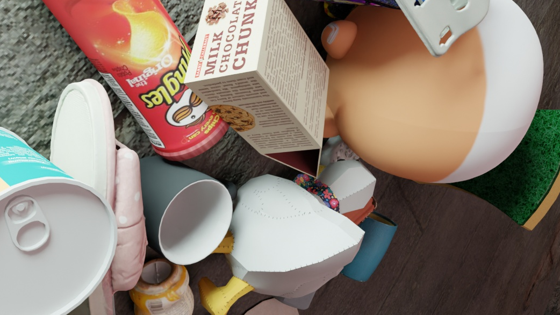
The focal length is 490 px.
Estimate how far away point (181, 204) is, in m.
0.46
